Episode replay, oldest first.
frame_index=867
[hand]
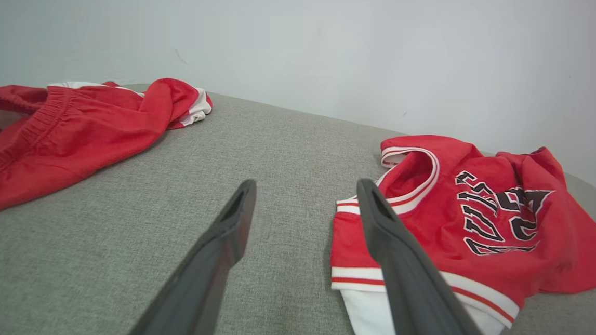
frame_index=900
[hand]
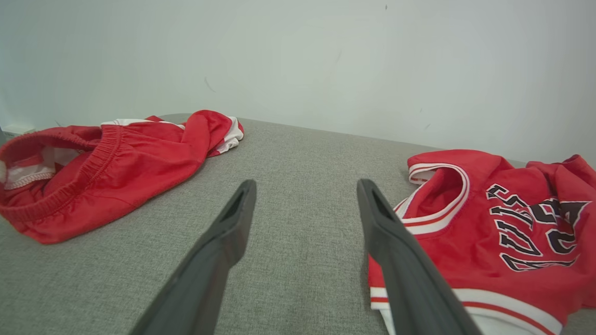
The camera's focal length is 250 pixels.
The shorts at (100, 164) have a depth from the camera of 23.7 cm.
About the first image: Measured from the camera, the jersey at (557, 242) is 19.3 cm away.
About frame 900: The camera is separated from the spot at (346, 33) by 55.3 cm.
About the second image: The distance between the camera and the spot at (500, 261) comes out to 20.9 cm.
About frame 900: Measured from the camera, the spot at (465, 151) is 31.9 cm away.
